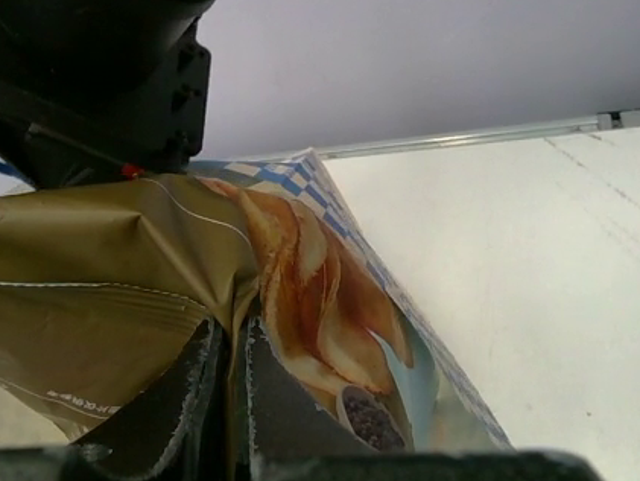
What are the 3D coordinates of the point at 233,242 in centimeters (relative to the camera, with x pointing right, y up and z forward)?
(-2.2, -0.1, 14.8)

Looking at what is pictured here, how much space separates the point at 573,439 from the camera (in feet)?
1.316

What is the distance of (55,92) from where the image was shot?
153 millimetres

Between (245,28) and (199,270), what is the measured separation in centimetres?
52.1

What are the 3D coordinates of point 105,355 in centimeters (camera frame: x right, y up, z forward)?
(-5.4, -2.9, 14.4)

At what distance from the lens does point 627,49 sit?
21.92 inches

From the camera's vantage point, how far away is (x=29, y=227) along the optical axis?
133 mm

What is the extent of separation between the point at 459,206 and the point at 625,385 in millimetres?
204

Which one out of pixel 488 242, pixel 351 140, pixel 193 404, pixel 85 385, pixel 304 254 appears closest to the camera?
pixel 193 404

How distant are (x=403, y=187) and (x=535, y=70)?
6.72 inches

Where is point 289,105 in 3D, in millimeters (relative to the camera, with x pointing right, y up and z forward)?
(-36, 154, 675)

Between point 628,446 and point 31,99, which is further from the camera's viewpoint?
point 628,446

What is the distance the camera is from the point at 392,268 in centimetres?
53.0

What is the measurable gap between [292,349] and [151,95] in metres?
0.086

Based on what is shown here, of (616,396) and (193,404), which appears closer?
(193,404)

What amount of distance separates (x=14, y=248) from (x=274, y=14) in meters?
0.510

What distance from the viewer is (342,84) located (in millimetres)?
639

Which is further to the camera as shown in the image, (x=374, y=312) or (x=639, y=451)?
(x=639, y=451)

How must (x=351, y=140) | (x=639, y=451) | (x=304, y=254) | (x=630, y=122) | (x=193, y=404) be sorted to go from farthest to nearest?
(x=351, y=140)
(x=630, y=122)
(x=639, y=451)
(x=304, y=254)
(x=193, y=404)

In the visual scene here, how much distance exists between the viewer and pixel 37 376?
14.3 cm

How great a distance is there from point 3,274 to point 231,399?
0.246 feet

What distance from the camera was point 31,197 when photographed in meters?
0.139

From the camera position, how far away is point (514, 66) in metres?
0.588
